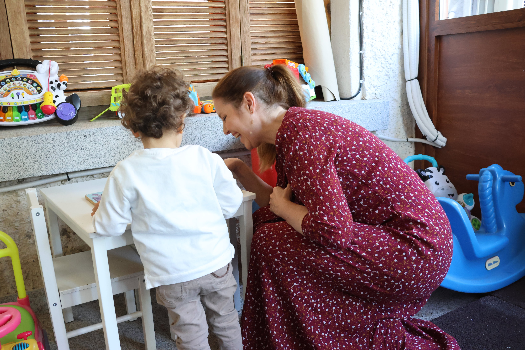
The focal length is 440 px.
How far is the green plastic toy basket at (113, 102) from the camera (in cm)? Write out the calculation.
Endpoints: (90, 120), (131, 84)
True size: about 22.5 cm
Size in the image = sqrt((131 - 90)^2 + (120 - 84)^2) = 55 px
Distance = focal length * true size / size in the image = 440 * 22.5 / 55 = 180.0 cm
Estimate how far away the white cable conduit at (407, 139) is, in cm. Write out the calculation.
Endpoints: (375, 135), (436, 144)
True size: about 33.3 cm
Size in the image = sqrt((436 - 375)^2 + (144 - 135)^2) = 62 px
Distance = focal length * true size / size in the image = 440 * 33.3 / 62 = 236.3 cm
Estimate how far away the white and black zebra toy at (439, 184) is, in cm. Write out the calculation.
Endpoints: (431, 167), (454, 200)
True size: about 18.9 cm
Size in the image = sqrt((454 - 431)^2 + (200 - 167)^2) = 40 px
Distance = focal length * true size / size in the image = 440 * 18.9 / 40 = 207.9 cm
